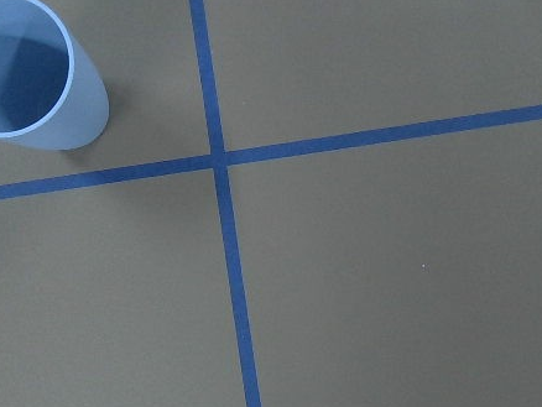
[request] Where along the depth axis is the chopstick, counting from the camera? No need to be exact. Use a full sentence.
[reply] I don't see any chopstick in this image.
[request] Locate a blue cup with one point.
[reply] [4, 67]
